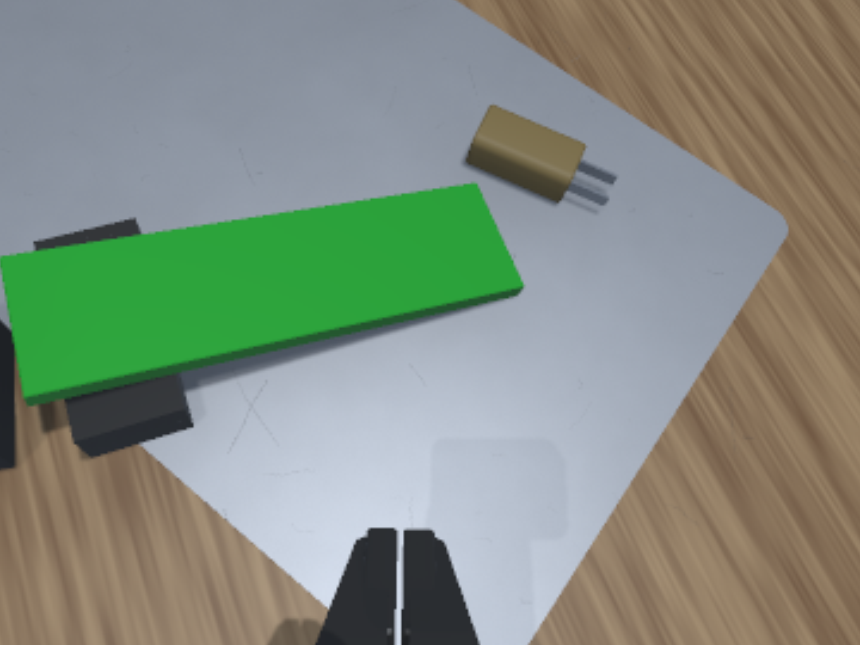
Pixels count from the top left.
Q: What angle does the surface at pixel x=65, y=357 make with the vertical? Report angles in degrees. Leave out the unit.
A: 81
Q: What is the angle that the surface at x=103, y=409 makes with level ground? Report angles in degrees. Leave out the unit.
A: 0
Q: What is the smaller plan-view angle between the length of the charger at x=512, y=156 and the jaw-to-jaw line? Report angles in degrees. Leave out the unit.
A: 23
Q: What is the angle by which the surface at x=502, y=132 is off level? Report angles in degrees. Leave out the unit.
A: 2
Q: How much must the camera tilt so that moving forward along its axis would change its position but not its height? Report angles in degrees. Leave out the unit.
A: 65
